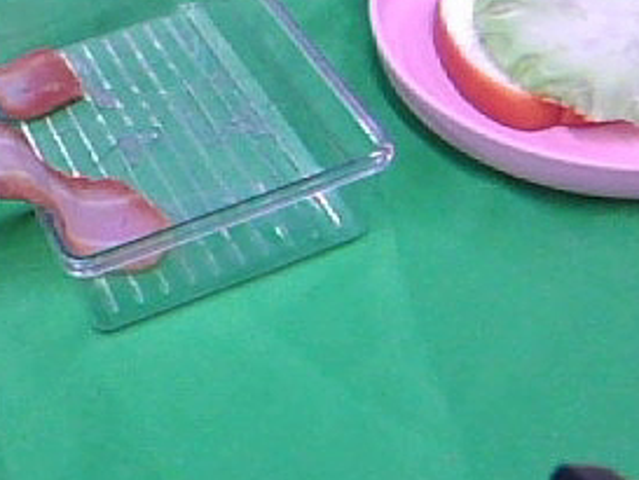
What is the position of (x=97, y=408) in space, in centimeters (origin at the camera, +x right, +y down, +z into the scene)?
(-8.1, 6.2, 41.6)

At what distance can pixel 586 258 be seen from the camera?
46.9cm

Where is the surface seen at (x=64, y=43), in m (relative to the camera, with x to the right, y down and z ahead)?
(-0.124, -0.096, 0.552)

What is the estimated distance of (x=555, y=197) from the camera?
0.491 m

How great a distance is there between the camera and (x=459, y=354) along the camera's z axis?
43.7 cm

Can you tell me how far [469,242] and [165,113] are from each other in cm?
14.9

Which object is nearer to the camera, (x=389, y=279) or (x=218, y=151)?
(x=389, y=279)

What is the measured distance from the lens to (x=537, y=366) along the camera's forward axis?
43.5cm

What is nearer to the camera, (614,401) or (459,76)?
(614,401)

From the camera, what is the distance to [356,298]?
1.486ft

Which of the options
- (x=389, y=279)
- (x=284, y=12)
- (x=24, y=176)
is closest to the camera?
(x=24, y=176)

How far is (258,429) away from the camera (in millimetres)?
412

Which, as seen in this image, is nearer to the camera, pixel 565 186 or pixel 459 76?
pixel 565 186

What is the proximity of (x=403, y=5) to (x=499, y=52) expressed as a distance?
0.202 feet

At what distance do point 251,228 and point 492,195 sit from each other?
10.2cm

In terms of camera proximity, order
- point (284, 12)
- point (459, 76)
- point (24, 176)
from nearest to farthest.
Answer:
point (24, 176)
point (284, 12)
point (459, 76)

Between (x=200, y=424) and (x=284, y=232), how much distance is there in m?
0.095

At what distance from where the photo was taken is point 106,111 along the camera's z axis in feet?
1.710

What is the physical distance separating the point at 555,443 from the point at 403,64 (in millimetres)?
192

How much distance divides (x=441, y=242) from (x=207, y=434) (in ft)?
0.423

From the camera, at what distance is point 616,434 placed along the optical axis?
0.418 meters

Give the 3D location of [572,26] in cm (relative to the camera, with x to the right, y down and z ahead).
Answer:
(10.9, -9.2, 52.0)

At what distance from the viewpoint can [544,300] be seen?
455mm
